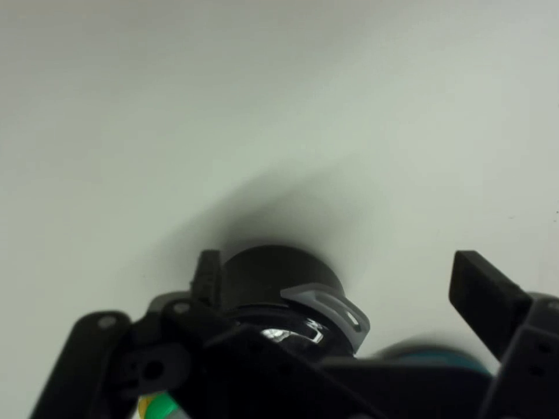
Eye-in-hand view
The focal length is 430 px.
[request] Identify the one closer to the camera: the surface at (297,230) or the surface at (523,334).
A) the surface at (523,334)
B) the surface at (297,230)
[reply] A
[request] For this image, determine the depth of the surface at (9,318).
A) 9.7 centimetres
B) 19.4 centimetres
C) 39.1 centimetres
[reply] C
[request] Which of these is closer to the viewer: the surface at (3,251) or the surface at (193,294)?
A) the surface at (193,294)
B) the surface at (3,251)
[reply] A
